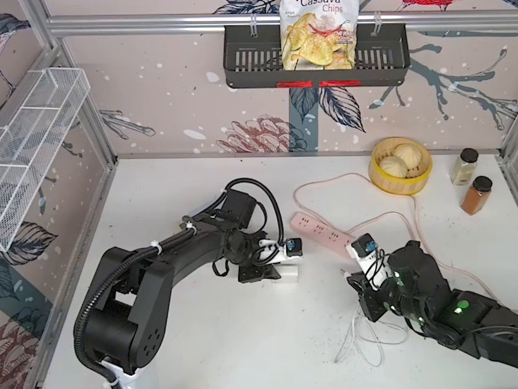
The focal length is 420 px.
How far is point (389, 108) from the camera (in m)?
1.179
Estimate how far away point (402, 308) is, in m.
0.679
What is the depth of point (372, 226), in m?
1.067
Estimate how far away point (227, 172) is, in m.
1.243
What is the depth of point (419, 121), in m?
1.225
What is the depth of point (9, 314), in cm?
84.5
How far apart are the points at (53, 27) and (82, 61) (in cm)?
11.9
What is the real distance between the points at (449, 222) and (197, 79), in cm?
75.4
